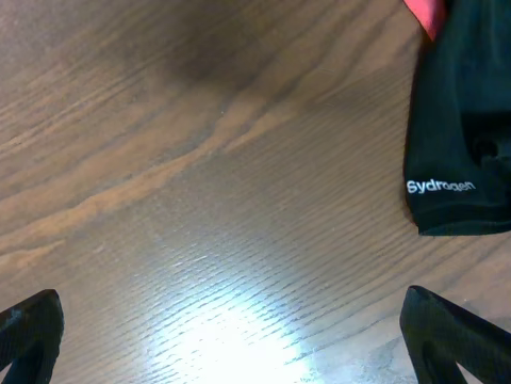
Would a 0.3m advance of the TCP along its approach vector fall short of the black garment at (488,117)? no
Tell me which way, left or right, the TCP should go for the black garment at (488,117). Right, that's it.
